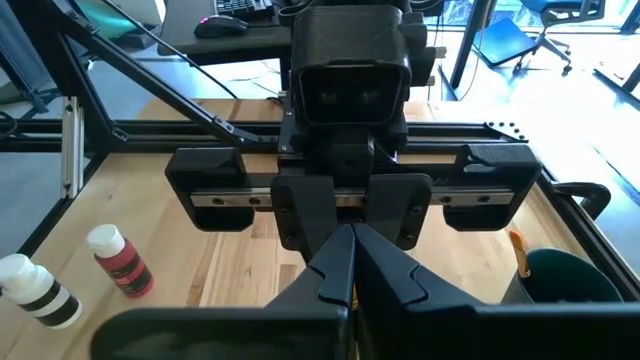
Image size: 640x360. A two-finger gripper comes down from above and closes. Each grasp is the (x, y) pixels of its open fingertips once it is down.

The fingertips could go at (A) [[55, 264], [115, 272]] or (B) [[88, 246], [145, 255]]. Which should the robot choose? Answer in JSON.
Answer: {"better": "B", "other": "slips"}

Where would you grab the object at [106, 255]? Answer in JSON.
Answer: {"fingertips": [[87, 271], [140, 239]]}

